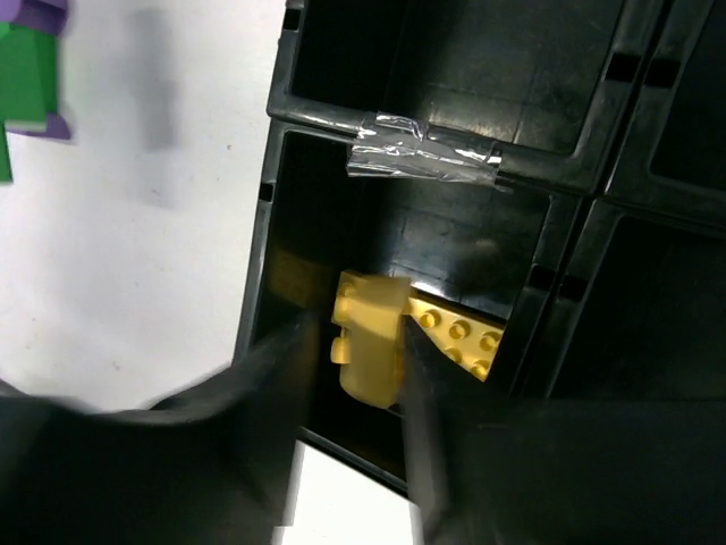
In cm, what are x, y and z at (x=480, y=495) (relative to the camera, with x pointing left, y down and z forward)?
(-1.3, 2.7, 5.3)

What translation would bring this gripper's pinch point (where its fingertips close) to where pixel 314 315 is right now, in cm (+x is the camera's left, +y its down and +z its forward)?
(2.5, 0.6, 8.9)

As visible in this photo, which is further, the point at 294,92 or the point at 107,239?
the point at 107,239

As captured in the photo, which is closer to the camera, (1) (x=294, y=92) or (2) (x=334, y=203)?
(1) (x=294, y=92)

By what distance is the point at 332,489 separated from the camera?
0.289 meters

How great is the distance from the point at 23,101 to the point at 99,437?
0.270 meters

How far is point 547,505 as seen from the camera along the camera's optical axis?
3.4cm

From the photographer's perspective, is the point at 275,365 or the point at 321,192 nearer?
the point at 275,365

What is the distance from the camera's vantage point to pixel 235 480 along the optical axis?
7.0 cm

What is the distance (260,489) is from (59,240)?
1.282 feet

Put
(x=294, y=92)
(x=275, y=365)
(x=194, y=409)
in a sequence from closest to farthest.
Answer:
(x=194, y=409)
(x=275, y=365)
(x=294, y=92)

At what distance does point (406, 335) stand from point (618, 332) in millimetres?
125

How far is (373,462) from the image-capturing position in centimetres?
22.7

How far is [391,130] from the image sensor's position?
0.482 ft

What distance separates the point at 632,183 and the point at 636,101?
0.84 inches

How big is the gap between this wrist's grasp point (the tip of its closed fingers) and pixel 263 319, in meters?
0.068

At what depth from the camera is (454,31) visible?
210mm

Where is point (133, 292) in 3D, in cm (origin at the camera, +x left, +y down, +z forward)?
(18.8, 1.8, 34.7)

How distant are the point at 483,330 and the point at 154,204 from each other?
247 mm

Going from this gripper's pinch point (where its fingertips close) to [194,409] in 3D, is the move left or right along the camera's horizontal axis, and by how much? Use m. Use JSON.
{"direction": "left", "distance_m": 0.023}

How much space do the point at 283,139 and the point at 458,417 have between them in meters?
0.138

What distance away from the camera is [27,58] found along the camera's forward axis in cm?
23.2

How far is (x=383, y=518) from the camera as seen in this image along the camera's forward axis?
0.274m

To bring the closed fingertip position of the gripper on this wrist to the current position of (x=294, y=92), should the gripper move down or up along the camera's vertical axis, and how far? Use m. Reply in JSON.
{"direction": "up", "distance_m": 0.084}

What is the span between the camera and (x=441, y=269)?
0.232 metres

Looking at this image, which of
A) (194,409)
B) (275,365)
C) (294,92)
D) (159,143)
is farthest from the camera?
(159,143)

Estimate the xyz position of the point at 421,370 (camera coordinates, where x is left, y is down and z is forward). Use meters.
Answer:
(-0.011, 0.022, 0.095)
